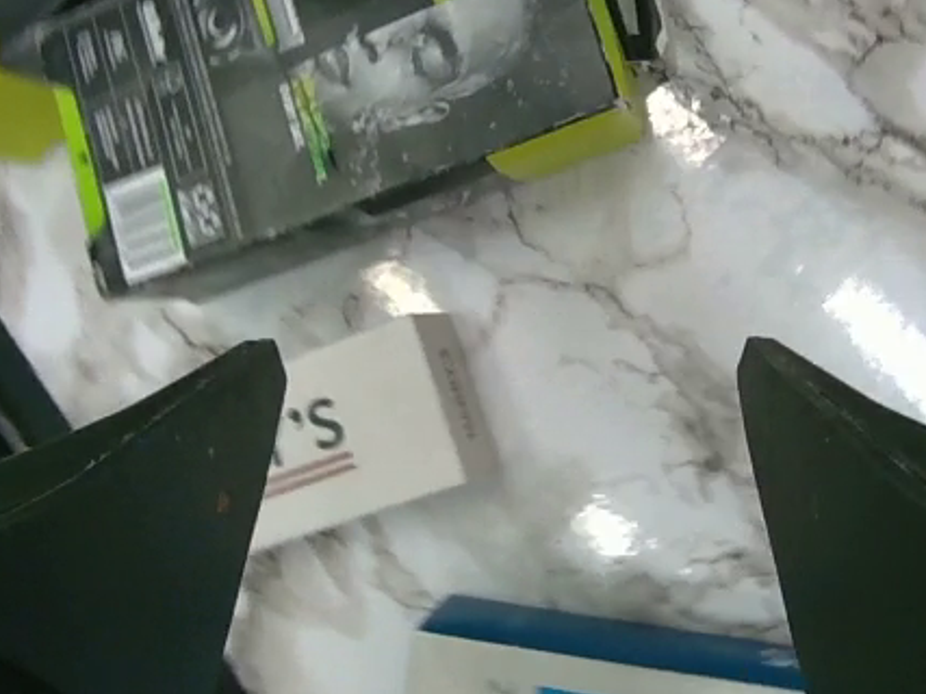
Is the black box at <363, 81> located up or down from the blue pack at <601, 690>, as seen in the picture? Up.
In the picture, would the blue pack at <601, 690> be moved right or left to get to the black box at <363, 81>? Left.
